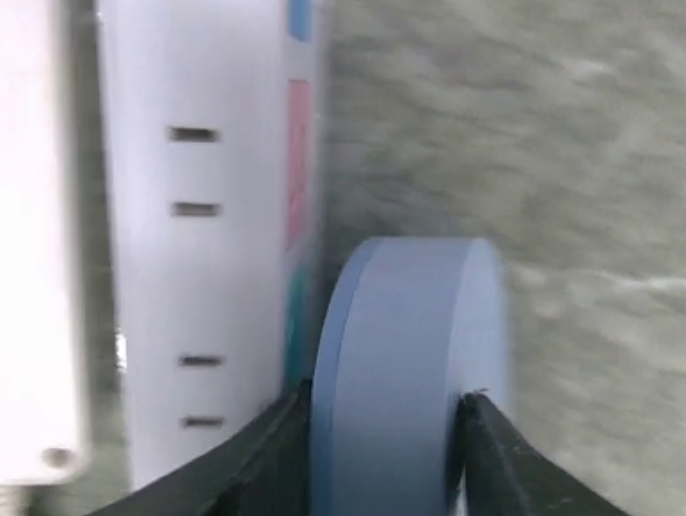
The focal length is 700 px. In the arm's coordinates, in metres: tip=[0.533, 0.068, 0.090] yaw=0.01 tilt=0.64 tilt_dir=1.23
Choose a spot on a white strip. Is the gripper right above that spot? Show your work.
White strip: at (198, 159)
Spot straight below the gripper: (389, 405)
Gap right in the image ≈ -0.035 m
Gap up in the image ≈ 0.052 m
Image right, in the arm's axes = (cos(yaw), sin(yaw)) = (cos(0.01), sin(0.01)) = (1.000, 0.010)
Image up, in the arm's axes = (-sin(yaw), cos(yaw)) = (-0.010, 1.000)
Move = gap right × image right + gap up × image up = -0.035 × (1.000, 0.010) + 0.052 × (-0.010, 1.000) = (-0.036, 0.052) m
Target = tip + move = (0.533, 0.068) + (-0.036, 0.052) = (0.497, 0.120) m
Distance to move = √((-0.036)² + 0.052²) = 0.063 m
Lined up (within 0.02 m)? 0.063 ≥ 0.02, so no
